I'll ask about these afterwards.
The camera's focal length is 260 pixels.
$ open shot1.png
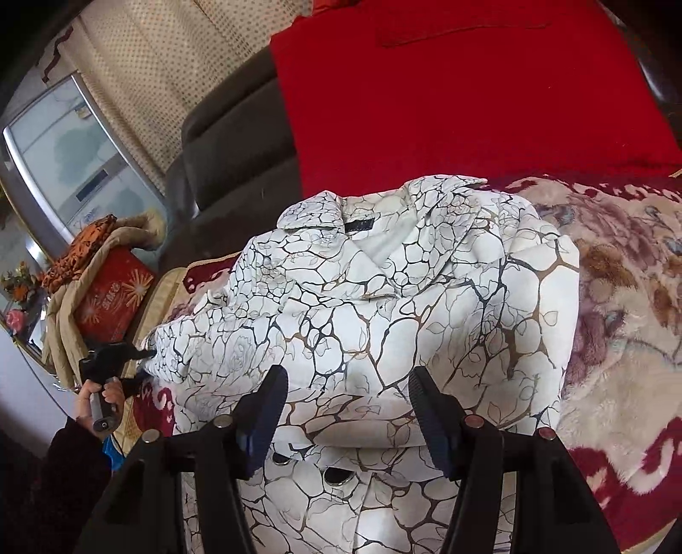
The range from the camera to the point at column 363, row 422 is 16.5 cm.
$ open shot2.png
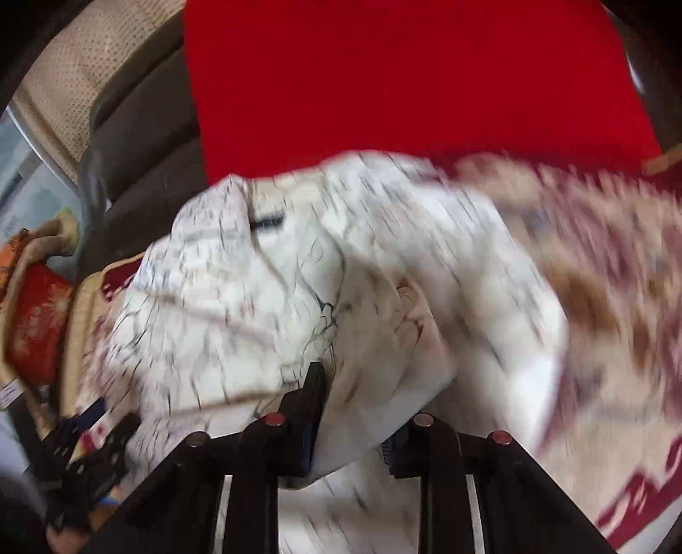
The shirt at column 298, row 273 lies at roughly 20.7 cm from the camera.
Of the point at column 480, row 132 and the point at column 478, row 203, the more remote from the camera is the point at column 480, row 132.
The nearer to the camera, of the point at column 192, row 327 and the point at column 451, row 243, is the point at column 451, row 243.
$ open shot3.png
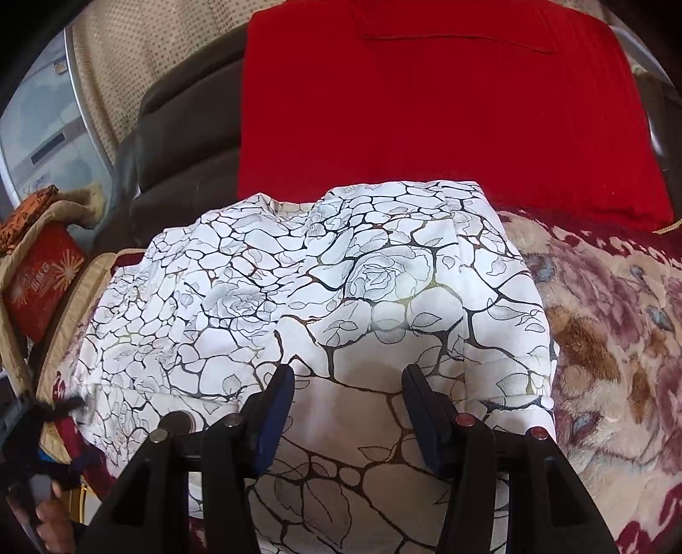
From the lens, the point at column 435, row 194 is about 21.4 cm away.
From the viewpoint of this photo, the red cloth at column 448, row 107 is 29.3 cm away.
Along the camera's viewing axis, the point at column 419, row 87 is 29.3 cm out.
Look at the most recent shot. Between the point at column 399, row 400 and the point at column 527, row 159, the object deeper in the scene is the point at column 527, row 159.
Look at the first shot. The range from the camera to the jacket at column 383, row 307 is 23.6 cm.
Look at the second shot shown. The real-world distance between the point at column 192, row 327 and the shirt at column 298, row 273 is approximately 11.3 cm.
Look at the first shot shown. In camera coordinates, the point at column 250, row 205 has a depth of 57.1 cm.
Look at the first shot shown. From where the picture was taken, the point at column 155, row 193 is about 93.9 cm away.
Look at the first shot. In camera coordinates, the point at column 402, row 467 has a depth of 13.8 cm.
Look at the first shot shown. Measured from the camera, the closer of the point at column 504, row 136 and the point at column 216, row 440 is the point at column 216, row 440.
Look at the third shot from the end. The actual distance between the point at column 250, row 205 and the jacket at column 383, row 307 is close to 48.3 cm.
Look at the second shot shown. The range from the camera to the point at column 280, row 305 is 19.8 cm.
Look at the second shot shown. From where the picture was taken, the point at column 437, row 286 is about 13.0 cm away.
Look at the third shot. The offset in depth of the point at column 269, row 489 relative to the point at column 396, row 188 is -15.4 cm.
